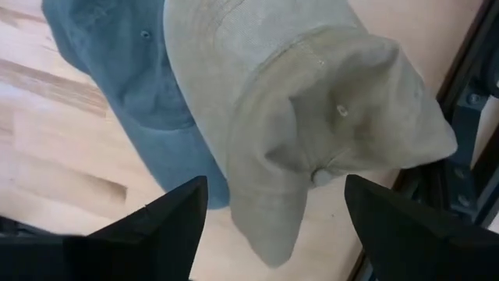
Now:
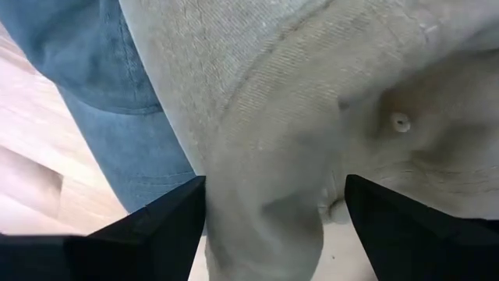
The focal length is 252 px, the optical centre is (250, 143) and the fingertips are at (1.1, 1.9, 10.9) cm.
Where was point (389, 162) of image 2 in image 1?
[344, 138]
